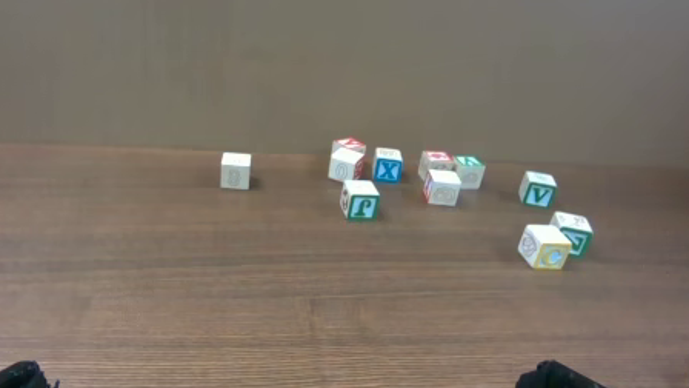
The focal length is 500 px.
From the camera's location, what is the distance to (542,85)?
66.8cm

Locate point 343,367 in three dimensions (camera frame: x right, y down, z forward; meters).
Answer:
(-0.001, 0.115, 0.330)

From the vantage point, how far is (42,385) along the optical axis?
0.088m

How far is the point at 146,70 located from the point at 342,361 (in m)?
0.405

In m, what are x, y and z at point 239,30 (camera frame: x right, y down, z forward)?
(-0.119, -0.184, 0.557)

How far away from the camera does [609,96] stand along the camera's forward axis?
0.695 metres

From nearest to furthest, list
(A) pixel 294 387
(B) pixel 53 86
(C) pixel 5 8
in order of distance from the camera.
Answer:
(A) pixel 294 387 → (C) pixel 5 8 → (B) pixel 53 86

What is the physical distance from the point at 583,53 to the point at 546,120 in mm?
91

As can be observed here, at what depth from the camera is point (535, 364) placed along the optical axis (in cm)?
36.2

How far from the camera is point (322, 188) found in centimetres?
55.8

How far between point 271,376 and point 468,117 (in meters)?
0.464

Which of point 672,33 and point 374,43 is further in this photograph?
point 672,33

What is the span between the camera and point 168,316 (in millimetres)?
343

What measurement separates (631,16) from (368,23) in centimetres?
32.6

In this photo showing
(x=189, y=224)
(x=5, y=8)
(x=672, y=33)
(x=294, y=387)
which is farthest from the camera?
(x=672, y=33)

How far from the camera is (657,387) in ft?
1.182

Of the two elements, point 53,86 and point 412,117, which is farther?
point 412,117

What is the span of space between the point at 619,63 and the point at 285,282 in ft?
1.757

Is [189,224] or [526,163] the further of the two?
[526,163]

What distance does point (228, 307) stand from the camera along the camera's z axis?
1.193 feet

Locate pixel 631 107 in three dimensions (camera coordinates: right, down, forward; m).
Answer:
(0.380, -0.115, 0.709)

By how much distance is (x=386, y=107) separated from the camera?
63.9 centimetres

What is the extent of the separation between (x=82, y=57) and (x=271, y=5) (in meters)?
0.219
